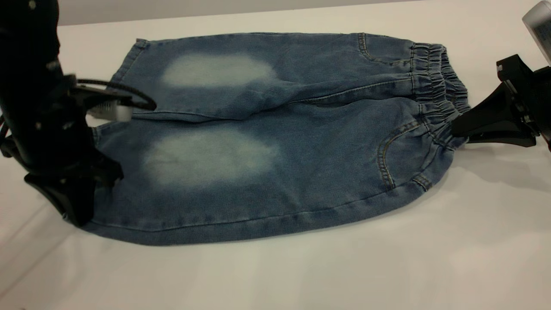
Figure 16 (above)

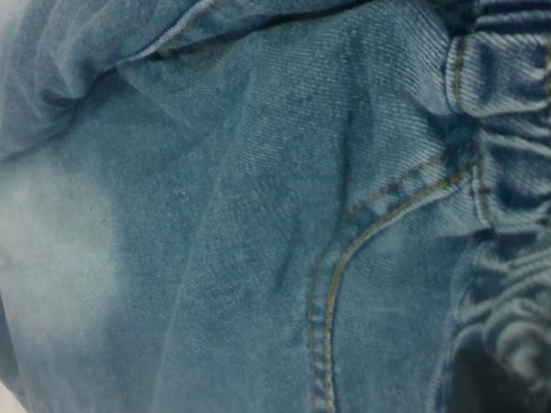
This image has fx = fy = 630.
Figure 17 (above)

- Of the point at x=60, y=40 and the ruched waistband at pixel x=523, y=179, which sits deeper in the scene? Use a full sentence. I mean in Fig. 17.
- Measured from the camera, the farther of the point at x=60, y=40 and the ruched waistband at pixel x=523, y=179 is the point at x=60, y=40.
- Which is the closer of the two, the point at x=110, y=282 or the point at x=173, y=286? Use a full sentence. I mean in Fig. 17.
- Weighing the point at x=110, y=282 against the point at x=173, y=286 for camera distance, the nearer is the point at x=173, y=286.
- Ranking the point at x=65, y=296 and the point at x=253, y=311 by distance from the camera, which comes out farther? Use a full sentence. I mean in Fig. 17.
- Between the point at x=65, y=296 and the point at x=253, y=311, the object deeper in the scene is the point at x=65, y=296.
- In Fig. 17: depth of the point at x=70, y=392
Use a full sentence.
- The estimated depth of the point at x=70, y=392 from the camera is 33.3 cm.
